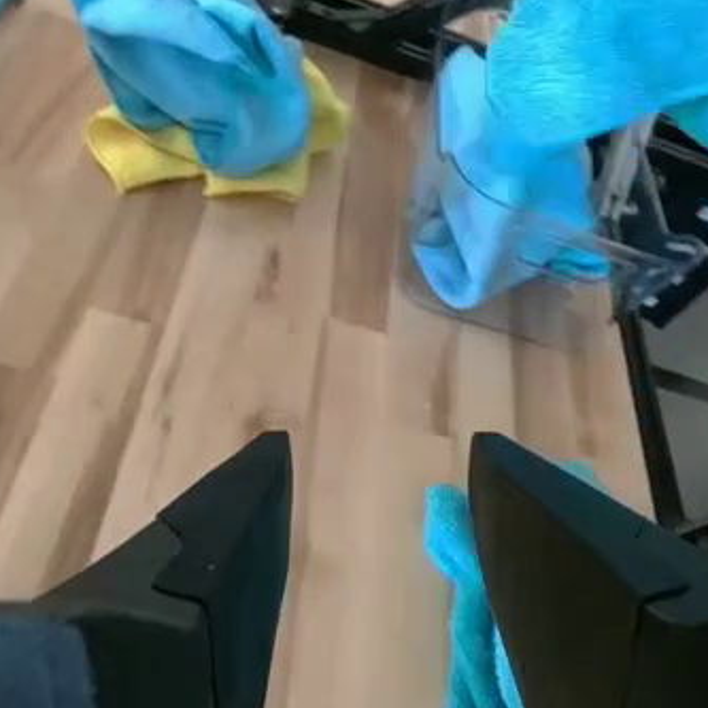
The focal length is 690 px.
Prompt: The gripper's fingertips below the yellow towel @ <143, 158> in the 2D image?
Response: yes

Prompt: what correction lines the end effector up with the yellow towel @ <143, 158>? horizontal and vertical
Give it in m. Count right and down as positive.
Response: (-0.132, -0.019)

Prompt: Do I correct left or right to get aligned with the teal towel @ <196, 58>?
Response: left

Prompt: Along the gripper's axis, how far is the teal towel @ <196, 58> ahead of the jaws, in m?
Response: 0.377

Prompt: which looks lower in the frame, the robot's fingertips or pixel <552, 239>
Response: the robot's fingertips

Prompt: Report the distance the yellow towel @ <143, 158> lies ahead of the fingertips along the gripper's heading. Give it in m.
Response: 0.373

